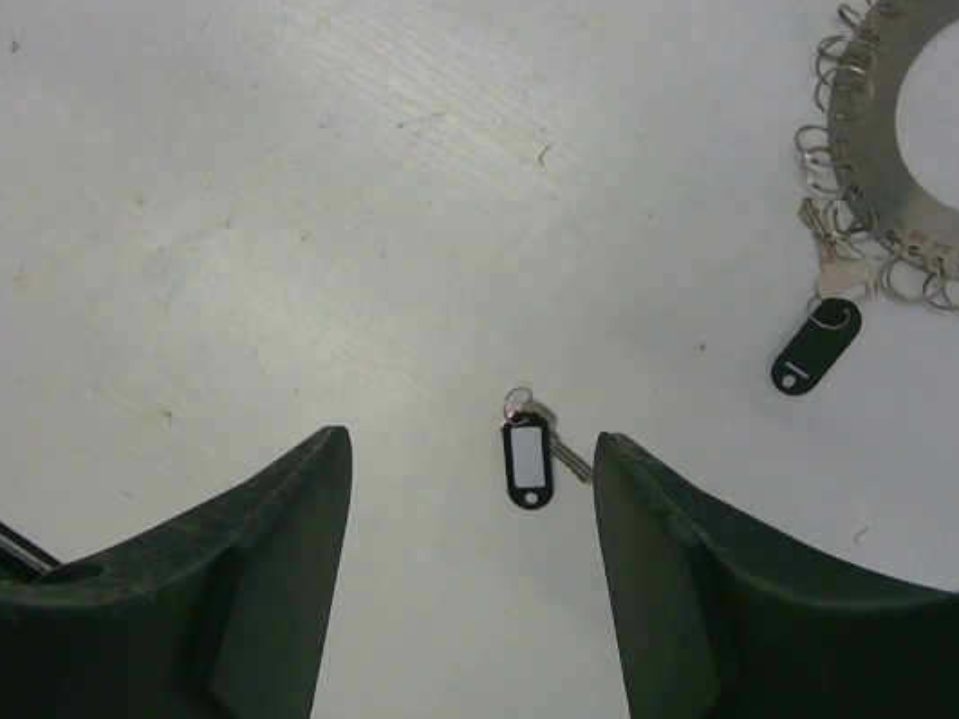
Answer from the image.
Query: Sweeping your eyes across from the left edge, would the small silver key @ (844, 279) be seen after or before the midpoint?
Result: after
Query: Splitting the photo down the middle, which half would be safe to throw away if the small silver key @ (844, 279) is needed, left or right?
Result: left
